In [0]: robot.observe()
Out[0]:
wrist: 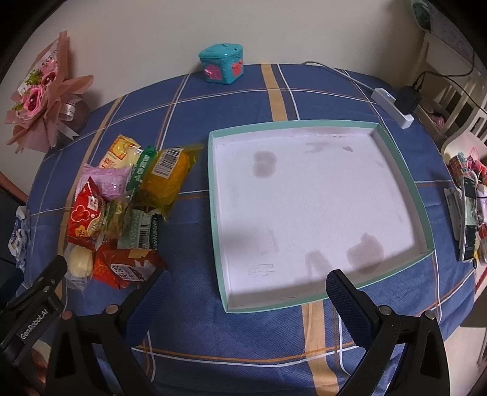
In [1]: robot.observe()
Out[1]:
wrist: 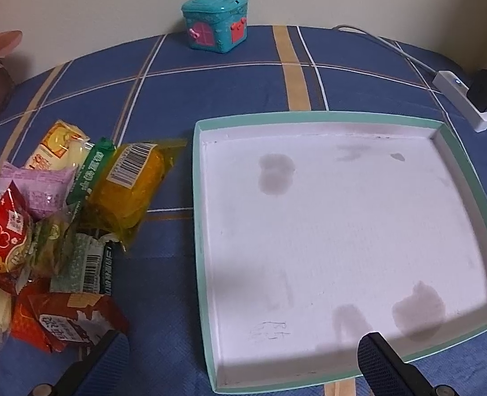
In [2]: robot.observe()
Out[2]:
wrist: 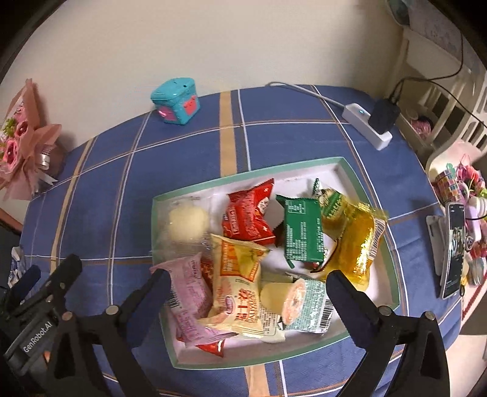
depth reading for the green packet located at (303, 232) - 7.3 inches
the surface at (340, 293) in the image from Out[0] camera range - 3.3 inches
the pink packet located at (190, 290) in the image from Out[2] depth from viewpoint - 6.7 inches
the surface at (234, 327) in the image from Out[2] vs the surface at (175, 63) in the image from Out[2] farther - The surface at (175, 63) in the image from Out[2]
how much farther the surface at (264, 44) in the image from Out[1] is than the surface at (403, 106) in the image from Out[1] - 3.0 inches
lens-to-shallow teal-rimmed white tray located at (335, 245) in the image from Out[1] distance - 8.6 inches
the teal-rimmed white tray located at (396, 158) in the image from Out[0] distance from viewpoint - 8.8 inches
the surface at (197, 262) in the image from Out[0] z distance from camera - 8.2 inches
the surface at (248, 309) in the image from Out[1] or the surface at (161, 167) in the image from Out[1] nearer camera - The surface at (248, 309) in the image from Out[1]
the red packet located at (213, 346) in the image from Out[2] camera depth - 7.0 inches
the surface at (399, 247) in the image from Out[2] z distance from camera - 8.5 inches
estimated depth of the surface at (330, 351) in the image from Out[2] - 6.8 inches
